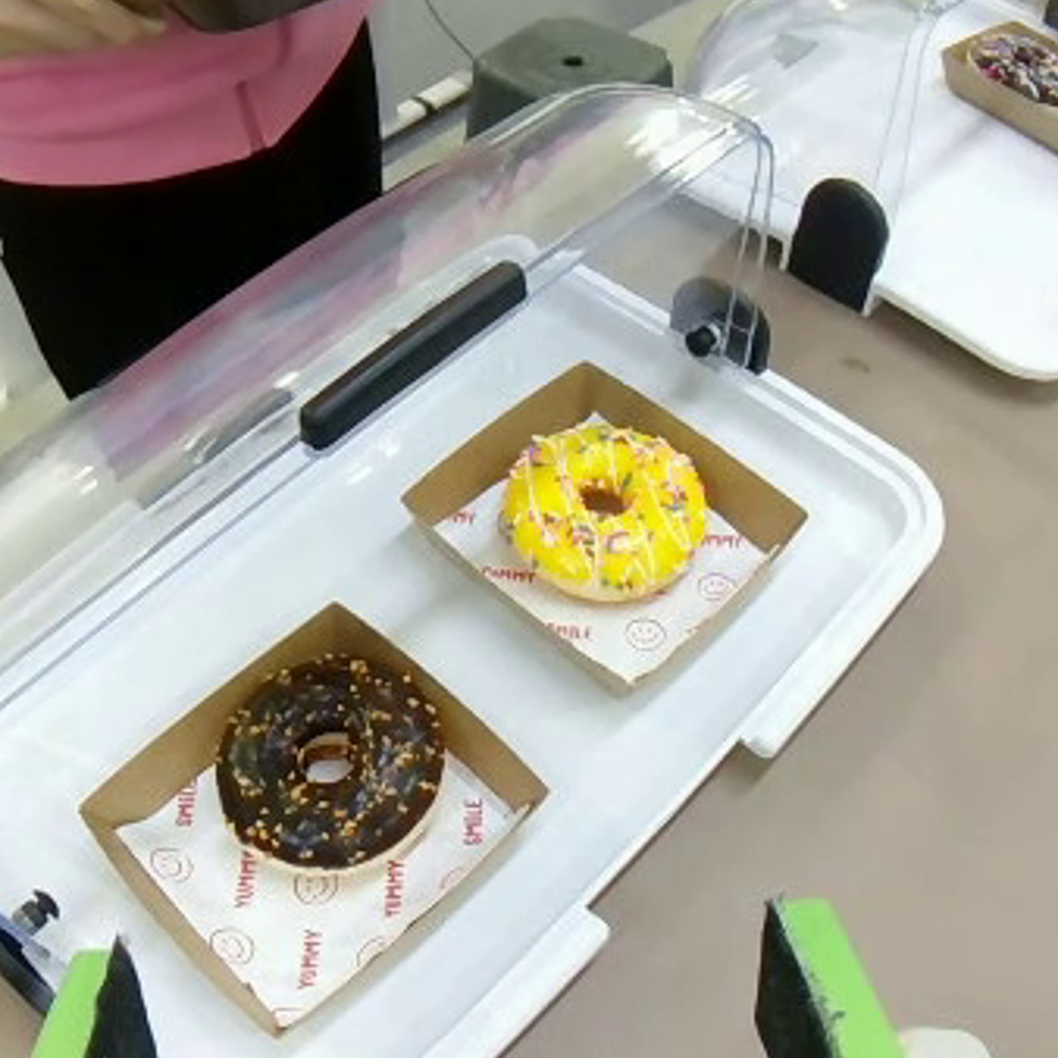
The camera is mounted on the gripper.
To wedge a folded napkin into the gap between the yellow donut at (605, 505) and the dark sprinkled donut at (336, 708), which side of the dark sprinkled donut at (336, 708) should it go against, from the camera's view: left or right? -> Right.
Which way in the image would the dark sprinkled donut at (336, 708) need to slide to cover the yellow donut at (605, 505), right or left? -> Right.
